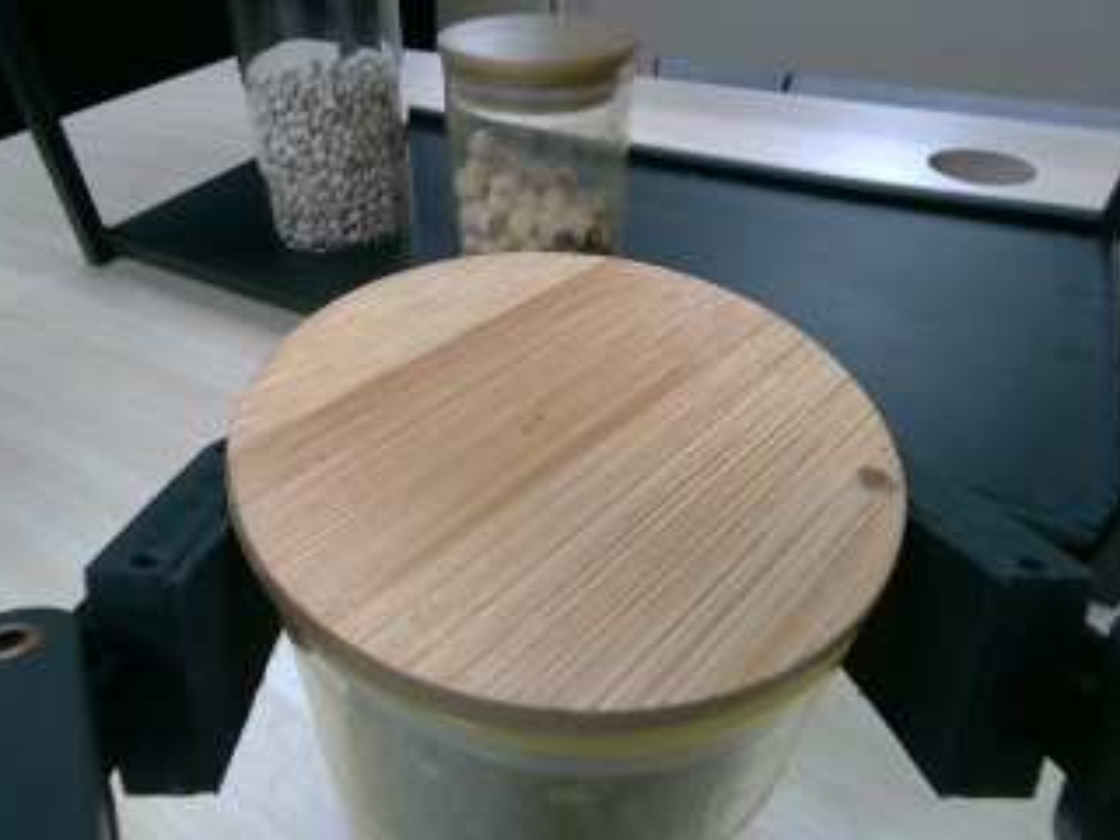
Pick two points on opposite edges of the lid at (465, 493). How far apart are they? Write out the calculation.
Real size ≈ 6.8 cm
Edge pixels: (229, 493), (901, 493)
Size in pixels = 901 − 229 = 672 px
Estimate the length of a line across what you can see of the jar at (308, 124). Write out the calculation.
Real size ≈ 6.5 cm
Edge pixels: (257, 128), (404, 117)
Size in pixels = √((404 − 257)² + (128 − 117)²) = 147 px
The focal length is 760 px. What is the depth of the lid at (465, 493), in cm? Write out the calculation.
Distance = focal length × real size ÷ size in pixels = 760 × 6.8 ÷ 672 = 7.7 cm
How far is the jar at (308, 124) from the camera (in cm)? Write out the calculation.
Distance = focal length × real size ÷ size in pixels = 760 × 6.5 ÷ 147 = 33.6 cm
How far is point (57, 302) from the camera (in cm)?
36.6
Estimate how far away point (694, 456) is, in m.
0.082
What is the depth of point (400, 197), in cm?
36.6
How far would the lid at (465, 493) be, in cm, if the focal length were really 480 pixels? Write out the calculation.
Distance = focal length × real size ÷ size in pixels = 480 × 6.8 ÷ 672 = 4.9 cm
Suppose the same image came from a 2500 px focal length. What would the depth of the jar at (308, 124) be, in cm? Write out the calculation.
Distance = focal length × real size ÷ size in pixels = 2500 × 6.5 ÷ 147 = 110.5 cm
